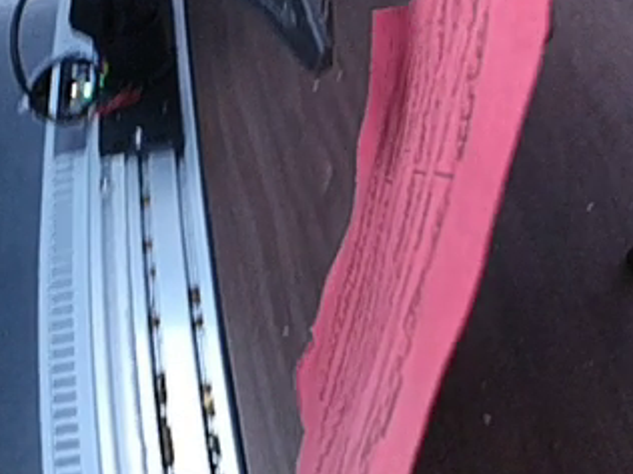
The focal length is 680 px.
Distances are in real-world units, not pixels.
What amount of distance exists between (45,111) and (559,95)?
45.0 cm

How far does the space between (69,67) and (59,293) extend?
0.780 feet

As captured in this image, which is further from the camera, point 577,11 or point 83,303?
point 577,11

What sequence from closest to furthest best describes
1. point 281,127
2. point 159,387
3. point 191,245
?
point 159,387 → point 191,245 → point 281,127

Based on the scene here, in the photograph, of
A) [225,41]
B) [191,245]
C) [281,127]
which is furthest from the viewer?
[225,41]

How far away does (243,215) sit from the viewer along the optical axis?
0.499m

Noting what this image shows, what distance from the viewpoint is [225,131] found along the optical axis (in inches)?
21.39

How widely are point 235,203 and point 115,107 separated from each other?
0.473 feet

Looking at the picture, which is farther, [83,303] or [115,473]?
[83,303]

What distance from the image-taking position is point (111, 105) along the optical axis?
1.797 feet

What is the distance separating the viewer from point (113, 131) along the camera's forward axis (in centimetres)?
53.6

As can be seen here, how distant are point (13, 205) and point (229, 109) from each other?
0.634ft

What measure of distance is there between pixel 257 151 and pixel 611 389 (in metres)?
0.318

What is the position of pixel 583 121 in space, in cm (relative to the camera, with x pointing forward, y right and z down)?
(54.9, 22.8, -10.3)

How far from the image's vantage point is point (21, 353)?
1.438ft

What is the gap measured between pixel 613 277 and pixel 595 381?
8.6cm

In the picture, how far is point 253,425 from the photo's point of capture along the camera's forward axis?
414 millimetres

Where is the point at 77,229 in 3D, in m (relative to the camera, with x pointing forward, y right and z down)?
(0.492, -0.180, -0.008)

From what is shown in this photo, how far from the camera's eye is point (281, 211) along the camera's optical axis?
1.642 ft

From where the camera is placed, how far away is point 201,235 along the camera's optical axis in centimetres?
49.0

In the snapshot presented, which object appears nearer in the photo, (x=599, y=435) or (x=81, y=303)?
(x=599, y=435)

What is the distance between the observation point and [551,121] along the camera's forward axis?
1.798 feet

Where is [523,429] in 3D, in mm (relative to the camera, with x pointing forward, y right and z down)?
(409, 133, 121)
